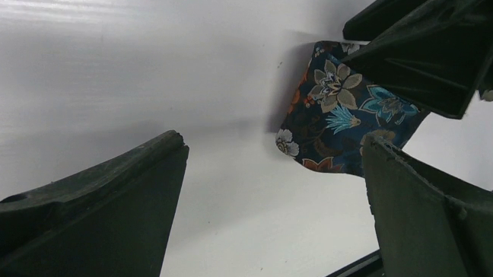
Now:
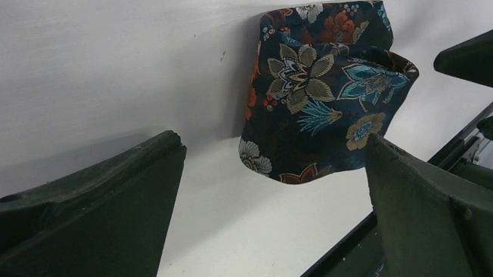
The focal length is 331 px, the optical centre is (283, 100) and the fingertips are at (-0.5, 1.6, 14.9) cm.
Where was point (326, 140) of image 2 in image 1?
[344, 140]
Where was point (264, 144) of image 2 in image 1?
[297, 132]
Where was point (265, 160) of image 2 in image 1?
[294, 145]
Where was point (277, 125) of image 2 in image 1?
[310, 119]
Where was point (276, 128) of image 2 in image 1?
[309, 121]
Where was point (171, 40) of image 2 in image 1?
[238, 46]
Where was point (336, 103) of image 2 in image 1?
[358, 112]
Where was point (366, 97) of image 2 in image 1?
[381, 115]
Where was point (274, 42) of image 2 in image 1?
[322, 58]
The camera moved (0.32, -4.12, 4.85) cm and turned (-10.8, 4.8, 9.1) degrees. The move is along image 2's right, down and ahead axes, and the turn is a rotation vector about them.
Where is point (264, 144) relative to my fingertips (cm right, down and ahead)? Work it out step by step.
In image 1: (297, 132)
Lens distortion: small
With the camera's turn undone = (297, 132) rotated by (10.8, -4.8, -9.1) degrees = (269, 69)
Parallax in y = 69 - 144 = -75 px
Pixels from centre = 69 - 100 = -31 px
Depth = (focal length · move down - pixels from centre · move ahead) / parallax = (331 · (-4.12) - (-31) · 4.85) / (-75) = (-1363.72 - (-150.35)) / (-75) = -1213.37 / (-75) = 16.2 cm
Right of the camera = (x - centre x) · depth / focal length = (264 - 283) · 16.2 / 331 = -0.9 cm
Down from the camera = (y - centre y) · depth / focal length = (144 - 100) · 16.2 / 331 = 2.2 cm
From the fingertips = (right, down, depth) - fingertips = (-0.9, 2.2, 16.2) - (-0.5, 1.6, 14.9) = (-0.4, 0.6, 1.3) cm
Would closing now pinch that exact spot? maybe
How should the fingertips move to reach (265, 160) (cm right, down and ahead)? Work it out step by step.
In image 1: (294, 145)
Lens distortion: small
With the camera's turn undone = (294, 145) rotated by (10.8, -4.8, -9.1) degrees = (268, 82)
Parallax in y = 82 - 160 = -78 px
Pixels from centre = 82 - 100 = -18 px
Depth = (focal length · move down - pixels from centre · move ahead) / parallax = (331 · (-4.12) - (-18) · 4.85) / (-78) = (-1363.72 - (-87.3)) / (-78) = -1276.42 / (-78) = 16.4 cm
Right of the camera = (x - centre x) · depth / focal length = (265 - 283) · 16.4 / 331 = -0.9 cm
Down from the camera = (y - centre y) · depth / focal length = (160 - 100) · 16.4 / 331 = 3.0 cm
From the fingertips = (right, down, depth) - fingertips = (-0.9, 3.0, 16.4) - (-0.5, 1.6, 14.9) = (-0.4, 1.4, 1.5) cm
Would closing now pinch that exact spot? no
